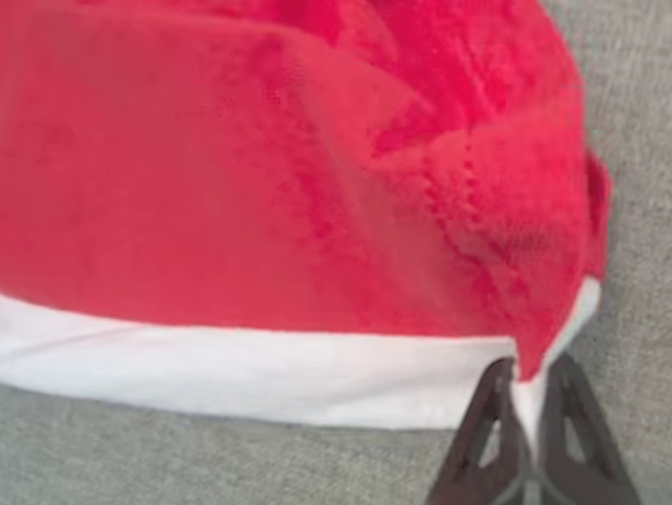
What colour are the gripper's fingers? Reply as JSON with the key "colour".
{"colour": "dark grey"}
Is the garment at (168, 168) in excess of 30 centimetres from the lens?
No.
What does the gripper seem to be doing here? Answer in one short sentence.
It seems to be gripping a piece of cloth by its edge, perhaps to fold or move it.
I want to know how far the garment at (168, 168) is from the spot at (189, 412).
Just about 4.4 centimetres.
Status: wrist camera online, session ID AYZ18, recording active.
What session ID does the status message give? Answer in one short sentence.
The session ID is AYZ18.
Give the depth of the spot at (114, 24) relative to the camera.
Close to 12.6 centimetres.
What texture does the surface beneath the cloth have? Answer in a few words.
A woven, fabric-like texture
